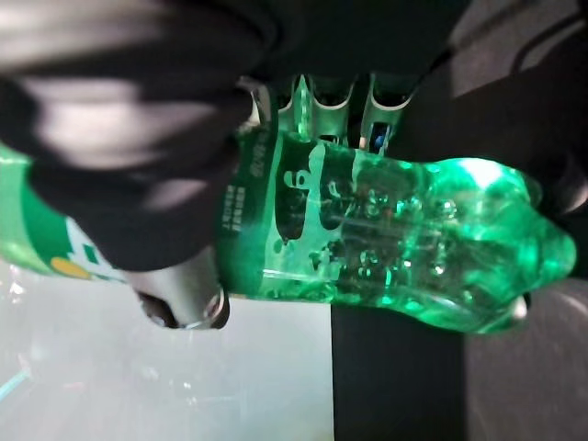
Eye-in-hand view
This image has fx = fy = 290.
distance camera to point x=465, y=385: 15.9 centimetres
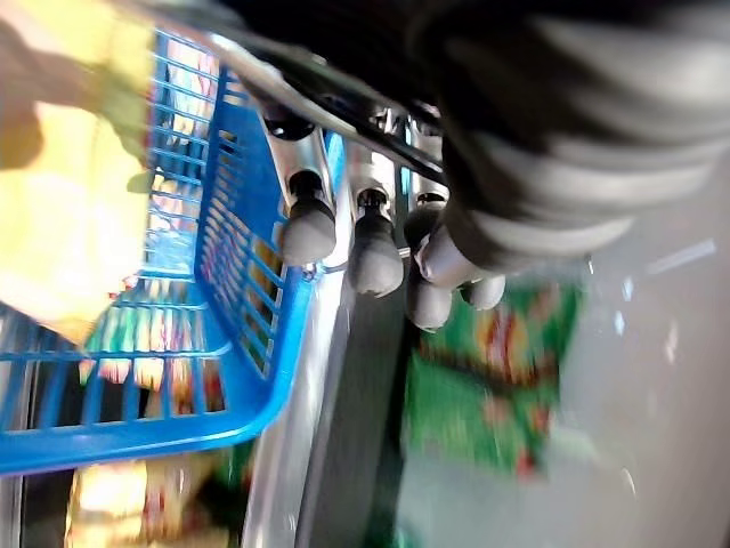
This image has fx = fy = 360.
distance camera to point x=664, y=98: 4.5 centimetres
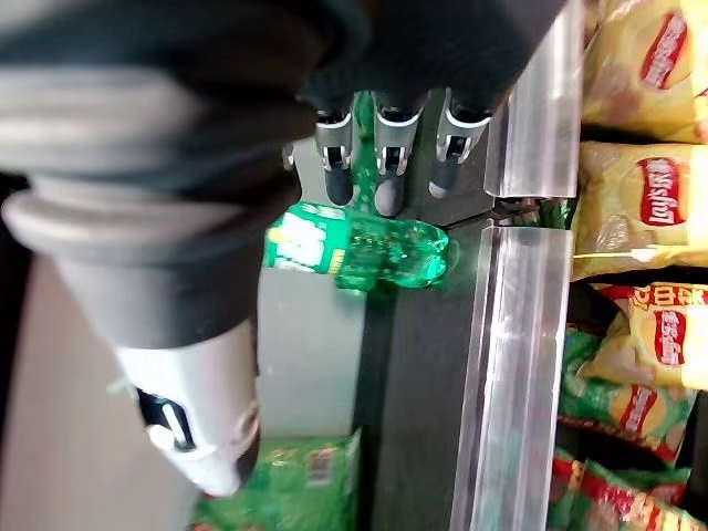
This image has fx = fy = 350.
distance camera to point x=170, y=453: 7.3 centimetres
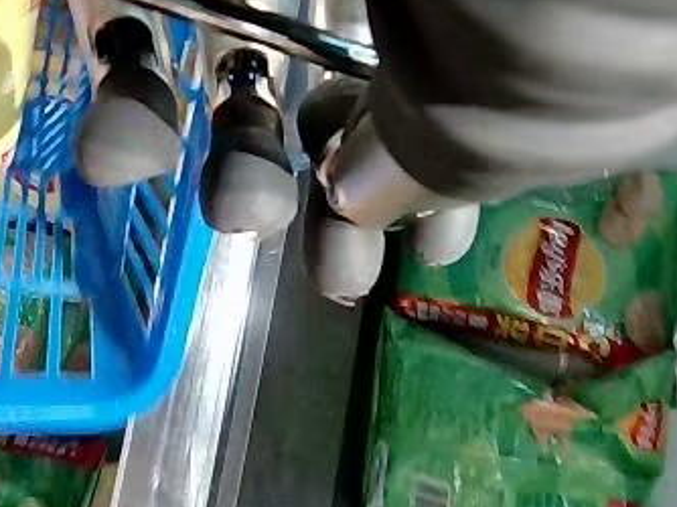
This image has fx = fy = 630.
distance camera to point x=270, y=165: 11.3 centimetres
